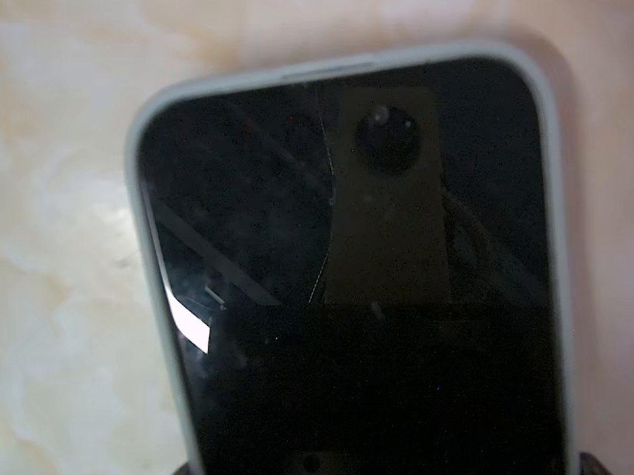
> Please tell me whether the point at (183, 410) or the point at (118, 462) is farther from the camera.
the point at (118, 462)
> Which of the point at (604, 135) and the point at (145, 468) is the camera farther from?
the point at (145, 468)
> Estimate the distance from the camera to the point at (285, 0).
about 3.4 inches
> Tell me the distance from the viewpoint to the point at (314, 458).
about 3.4 inches
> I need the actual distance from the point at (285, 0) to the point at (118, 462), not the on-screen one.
about 4.0 inches
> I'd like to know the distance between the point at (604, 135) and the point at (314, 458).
about 3.2 inches
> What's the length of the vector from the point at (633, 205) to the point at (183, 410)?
about 3.8 inches
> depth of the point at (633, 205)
about 3.1 inches
